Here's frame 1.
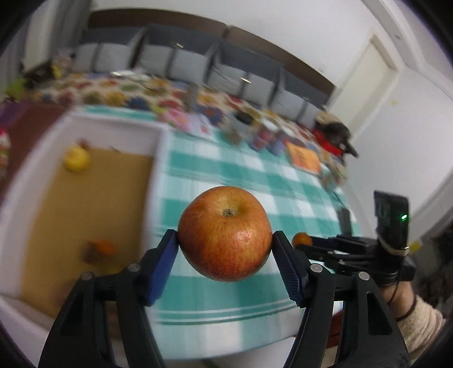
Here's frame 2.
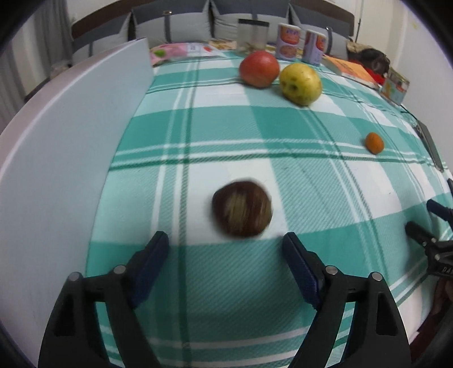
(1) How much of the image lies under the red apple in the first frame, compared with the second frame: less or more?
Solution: Less
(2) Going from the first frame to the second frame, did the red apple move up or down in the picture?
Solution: Up
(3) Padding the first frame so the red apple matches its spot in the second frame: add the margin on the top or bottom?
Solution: Bottom
